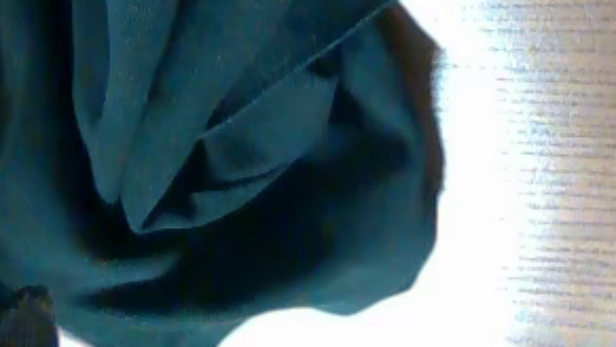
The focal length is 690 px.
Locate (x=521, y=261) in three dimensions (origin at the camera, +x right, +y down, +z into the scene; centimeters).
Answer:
(7.7, 3.1, 24.9)

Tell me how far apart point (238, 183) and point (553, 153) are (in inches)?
4.08

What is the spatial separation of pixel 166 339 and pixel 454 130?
0.115m

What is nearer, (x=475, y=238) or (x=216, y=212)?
(x=216, y=212)

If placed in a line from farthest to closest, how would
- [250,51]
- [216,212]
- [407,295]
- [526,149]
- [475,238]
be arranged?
[407,295]
[475,238]
[526,149]
[216,212]
[250,51]

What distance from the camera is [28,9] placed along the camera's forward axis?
181mm

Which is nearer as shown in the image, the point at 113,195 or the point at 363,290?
the point at 113,195

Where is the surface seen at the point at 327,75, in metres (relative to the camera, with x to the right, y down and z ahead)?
(0.006, -0.028, 0.192)

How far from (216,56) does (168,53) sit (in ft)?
0.039

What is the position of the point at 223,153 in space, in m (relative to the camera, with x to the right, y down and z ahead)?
(-0.024, -0.006, 0.198)

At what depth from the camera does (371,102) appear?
0.683ft

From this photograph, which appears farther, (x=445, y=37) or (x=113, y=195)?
(x=445, y=37)

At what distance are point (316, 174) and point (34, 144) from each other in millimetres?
80

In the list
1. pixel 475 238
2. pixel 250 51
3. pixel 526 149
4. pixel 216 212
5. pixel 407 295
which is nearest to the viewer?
pixel 250 51

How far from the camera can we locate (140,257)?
0.200 metres

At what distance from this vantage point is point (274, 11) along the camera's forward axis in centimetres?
16.8

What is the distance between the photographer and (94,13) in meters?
0.175

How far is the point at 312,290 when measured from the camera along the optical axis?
0.217 metres

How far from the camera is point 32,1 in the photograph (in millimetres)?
181

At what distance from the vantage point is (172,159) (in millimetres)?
182

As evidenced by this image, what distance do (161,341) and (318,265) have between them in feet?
0.196

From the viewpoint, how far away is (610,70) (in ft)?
0.670
